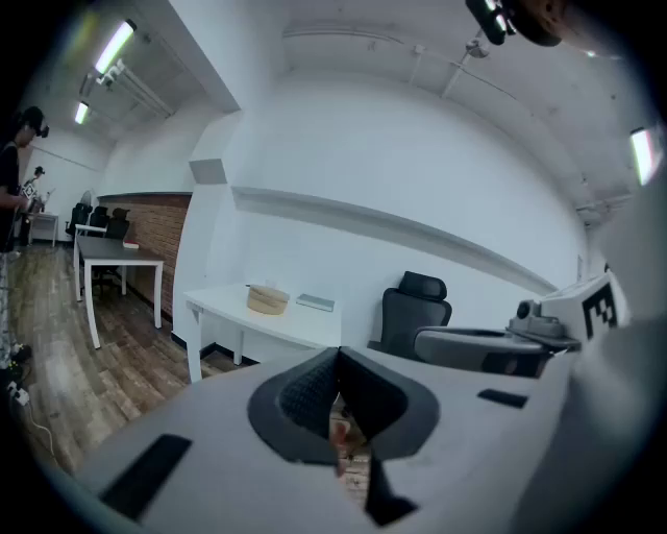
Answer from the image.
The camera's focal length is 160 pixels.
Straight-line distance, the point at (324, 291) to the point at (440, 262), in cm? That's roughly 93.2 cm.
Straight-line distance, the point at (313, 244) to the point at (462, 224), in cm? That's roughly 111.8 cm.
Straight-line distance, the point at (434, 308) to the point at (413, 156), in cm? That's roughly 110.9 cm.
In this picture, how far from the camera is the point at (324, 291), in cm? Roughly 114.6 cm.
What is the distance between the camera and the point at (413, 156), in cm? Around 96.0 cm.
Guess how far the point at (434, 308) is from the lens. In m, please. Estimated at 0.962 m.
